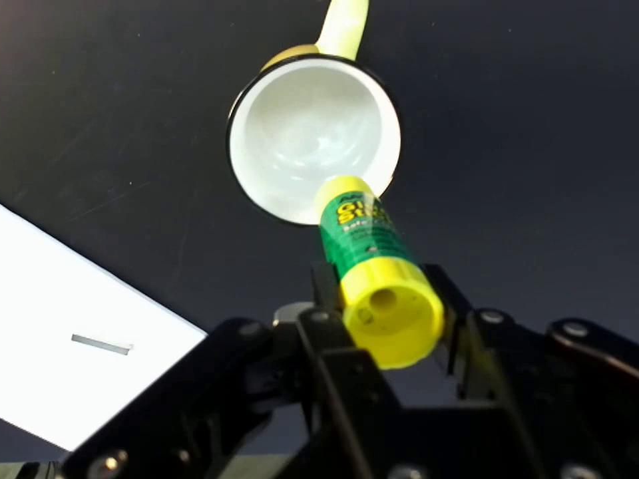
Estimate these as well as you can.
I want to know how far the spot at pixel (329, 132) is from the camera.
328 millimetres
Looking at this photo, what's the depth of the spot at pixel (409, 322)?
154 millimetres
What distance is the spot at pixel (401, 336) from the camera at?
154 millimetres
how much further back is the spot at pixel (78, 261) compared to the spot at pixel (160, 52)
68 millimetres
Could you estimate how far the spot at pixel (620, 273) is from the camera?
411 millimetres
